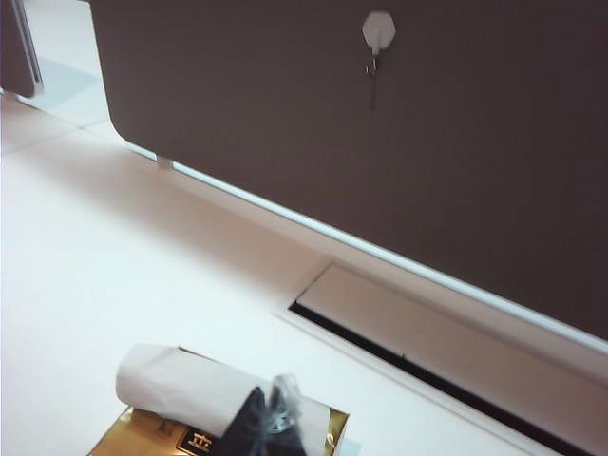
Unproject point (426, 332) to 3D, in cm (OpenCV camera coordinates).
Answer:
(11.6, 10.6, 43.2)

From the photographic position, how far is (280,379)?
1.183 feet

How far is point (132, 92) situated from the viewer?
1.978 ft

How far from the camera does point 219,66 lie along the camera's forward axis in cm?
49.9

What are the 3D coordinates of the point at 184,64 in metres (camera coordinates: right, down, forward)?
(-0.151, -0.197, 0.527)

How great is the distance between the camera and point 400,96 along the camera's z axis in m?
0.402

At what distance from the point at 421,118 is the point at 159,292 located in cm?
31.1

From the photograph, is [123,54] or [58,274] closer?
[58,274]

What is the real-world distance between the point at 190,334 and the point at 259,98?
26.7 centimetres

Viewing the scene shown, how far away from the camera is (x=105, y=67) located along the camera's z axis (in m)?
0.608

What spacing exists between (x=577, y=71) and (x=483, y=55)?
0.227 feet

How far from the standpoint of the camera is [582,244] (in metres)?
0.379

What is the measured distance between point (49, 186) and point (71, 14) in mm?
1171

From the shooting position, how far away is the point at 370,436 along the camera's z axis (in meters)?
0.339

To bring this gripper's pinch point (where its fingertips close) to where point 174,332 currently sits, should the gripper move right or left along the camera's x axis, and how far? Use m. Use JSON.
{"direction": "left", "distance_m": 0.117}

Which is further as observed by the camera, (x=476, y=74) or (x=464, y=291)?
(x=464, y=291)

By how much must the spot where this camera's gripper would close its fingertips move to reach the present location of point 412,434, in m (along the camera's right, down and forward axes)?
(0.090, 0.127, 0.247)

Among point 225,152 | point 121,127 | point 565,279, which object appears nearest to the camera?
point 565,279

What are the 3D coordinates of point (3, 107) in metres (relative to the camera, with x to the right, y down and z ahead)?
(-0.555, -0.215, 0.783)

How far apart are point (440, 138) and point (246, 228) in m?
0.264

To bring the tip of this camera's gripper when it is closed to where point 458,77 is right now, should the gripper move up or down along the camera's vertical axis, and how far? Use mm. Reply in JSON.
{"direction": "up", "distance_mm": 164}

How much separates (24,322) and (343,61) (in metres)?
0.386

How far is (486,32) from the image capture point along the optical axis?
0.341 metres

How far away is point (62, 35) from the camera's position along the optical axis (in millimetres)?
1223

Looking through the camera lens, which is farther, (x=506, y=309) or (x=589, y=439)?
(x=506, y=309)

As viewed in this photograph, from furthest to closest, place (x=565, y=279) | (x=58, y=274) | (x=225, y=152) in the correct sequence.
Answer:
(x=225, y=152)
(x=58, y=274)
(x=565, y=279)

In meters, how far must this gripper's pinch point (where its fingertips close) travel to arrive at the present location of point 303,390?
0.289
